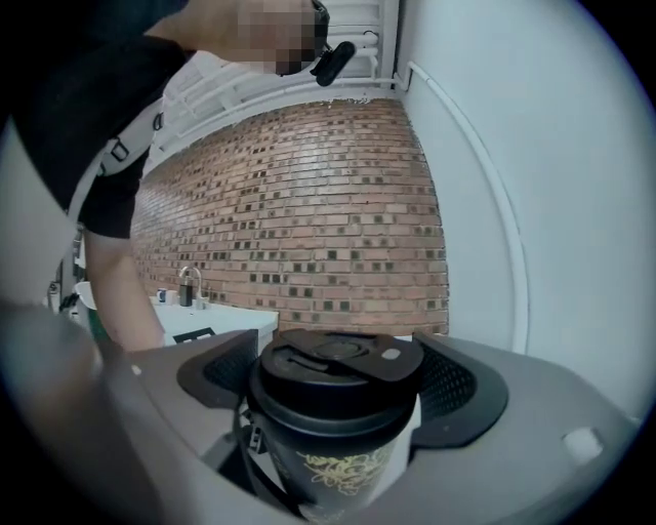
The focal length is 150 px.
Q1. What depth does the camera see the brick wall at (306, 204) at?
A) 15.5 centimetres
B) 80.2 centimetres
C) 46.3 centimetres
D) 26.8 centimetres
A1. B

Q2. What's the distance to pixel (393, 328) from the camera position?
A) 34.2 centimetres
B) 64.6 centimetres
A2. B

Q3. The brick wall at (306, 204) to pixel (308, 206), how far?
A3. 1.4 centimetres

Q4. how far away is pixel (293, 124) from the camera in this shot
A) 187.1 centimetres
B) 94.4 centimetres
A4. B

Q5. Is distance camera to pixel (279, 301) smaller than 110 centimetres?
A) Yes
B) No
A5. A

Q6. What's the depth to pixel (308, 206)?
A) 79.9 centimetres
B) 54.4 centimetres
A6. A

